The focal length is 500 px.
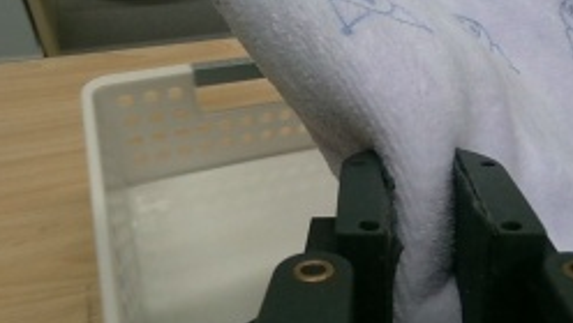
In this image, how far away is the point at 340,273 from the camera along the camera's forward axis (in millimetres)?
67

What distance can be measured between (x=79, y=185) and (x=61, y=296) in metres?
0.090

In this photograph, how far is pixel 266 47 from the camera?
0.345ft

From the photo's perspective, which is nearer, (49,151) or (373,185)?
(373,185)

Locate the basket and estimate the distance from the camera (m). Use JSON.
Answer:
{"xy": [153, 118], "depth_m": 0.349}

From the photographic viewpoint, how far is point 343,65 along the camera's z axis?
0.311 ft

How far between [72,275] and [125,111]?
0.105 metres

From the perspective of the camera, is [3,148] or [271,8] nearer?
[271,8]

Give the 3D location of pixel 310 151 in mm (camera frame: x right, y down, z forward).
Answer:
(21, -8, 406)

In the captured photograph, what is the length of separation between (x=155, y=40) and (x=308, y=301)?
1.669m

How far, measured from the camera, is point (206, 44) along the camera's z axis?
52.4 cm

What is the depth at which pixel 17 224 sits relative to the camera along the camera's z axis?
13.75 inches

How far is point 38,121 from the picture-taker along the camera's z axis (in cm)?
42.6

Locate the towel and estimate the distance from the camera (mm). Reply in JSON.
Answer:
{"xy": [521, 84], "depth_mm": 144}

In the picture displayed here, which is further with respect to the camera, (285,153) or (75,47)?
(75,47)

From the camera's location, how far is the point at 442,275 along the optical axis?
0.092 meters

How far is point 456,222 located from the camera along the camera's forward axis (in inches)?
3.64

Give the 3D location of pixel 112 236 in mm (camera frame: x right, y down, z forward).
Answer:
(-81, 36, 253)

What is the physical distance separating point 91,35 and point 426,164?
170.4cm
